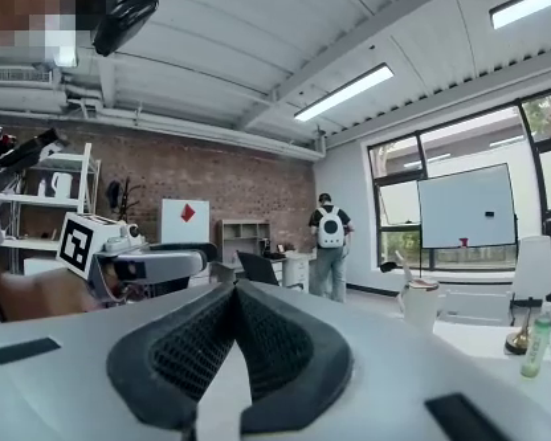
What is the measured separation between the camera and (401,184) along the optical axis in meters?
3.31

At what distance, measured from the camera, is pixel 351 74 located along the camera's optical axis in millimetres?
1979

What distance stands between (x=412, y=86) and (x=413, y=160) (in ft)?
4.14

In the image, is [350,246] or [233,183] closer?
[233,183]

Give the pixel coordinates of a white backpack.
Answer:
(327, 233)

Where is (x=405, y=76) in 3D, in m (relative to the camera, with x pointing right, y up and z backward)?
(1.735, 1.691, -1.964)

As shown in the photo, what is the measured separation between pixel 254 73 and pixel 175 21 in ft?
3.40

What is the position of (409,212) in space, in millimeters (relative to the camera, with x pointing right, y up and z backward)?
(2324, 68, -3272)

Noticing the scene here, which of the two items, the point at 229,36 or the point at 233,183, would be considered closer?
the point at 229,36

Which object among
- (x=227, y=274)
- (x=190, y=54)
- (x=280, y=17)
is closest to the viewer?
(x=280, y=17)

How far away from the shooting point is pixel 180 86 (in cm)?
189.3

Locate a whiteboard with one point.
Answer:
(468, 207)

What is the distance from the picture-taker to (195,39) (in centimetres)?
125.3

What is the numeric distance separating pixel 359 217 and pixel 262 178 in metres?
1.91

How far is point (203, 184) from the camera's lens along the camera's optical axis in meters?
2.74

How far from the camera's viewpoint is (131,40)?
41.52 inches

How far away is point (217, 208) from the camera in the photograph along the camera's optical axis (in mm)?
2895

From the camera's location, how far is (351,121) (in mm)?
3235

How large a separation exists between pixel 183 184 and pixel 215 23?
6.614ft
